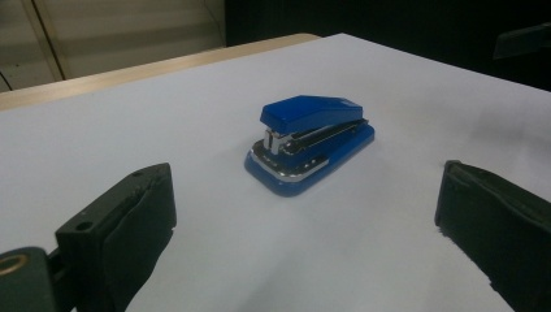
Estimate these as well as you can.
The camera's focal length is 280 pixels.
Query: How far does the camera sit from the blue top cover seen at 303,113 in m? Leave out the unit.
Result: 0.203
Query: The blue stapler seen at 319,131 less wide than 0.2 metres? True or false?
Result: true
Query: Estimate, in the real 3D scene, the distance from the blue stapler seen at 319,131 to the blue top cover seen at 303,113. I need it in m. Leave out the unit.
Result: 0.041
